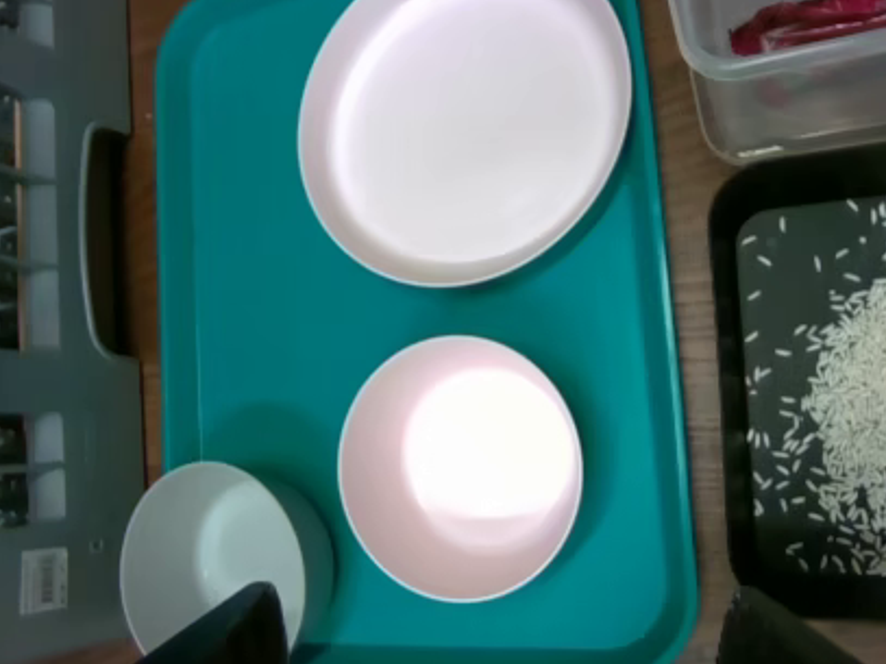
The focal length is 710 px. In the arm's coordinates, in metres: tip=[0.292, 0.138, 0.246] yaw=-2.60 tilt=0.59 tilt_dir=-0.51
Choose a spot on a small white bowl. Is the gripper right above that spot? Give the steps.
Small white bowl: pixel (458, 436)
Spot straight below the gripper: (672, 479)
Gap right in the picture ≈ -0.104 m
Gap up in the picture ≈ 0.019 m
Picture right, in the arm's axes = (cos(yaw), sin(yaw)) = (cos(-2.60), sin(-2.60)) = (-0.857, -0.516)
Picture up, in the arm's axes = (-sin(yaw), cos(yaw)) = (0.516, -0.857)
Move = gap right × picture right + gap up × picture up = -0.104 × (-0.857, -0.516) + 0.019 × (0.516, -0.857) = (0.099, 0.037) m
Goal = tip + move = (0.292, 0.138) + (0.099, 0.037) = (0.391, 0.175) m
Length of the move = √(0.099² + 0.037²) = 0.106 m
Lined up (within 0.02 m)? 0.106 ≥ 0.02, so no
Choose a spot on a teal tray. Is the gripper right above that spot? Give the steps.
Teal tray: pixel (284, 323)
Spot straight below the gripper: (672, 479)
Gap right in the picture ≈ -0.221 m
Gap up in the picture ≈ 0.084 m
Picture right, in the arm's axes = (cos(yaw), sin(yaw)) = (cos(-2.60), sin(-2.60)) = (-0.857, -0.516)
Picture up, in the arm's axes = (-sin(yaw), cos(yaw)) = (0.516, -0.857)
Move = gap right × picture right + gap up × picture up = -0.221 × (-0.857, -0.516) + 0.084 × (0.516, -0.857) = (0.233, 0.042) m
Goal = tip + move = (0.292, 0.138) + (0.233, 0.042) = (0.525, 0.180) m
Length of the move = √(0.233² + 0.042²) = 0.237 m
Lined up (within 0.02 m)? 0.237 ≥ 0.02, so no
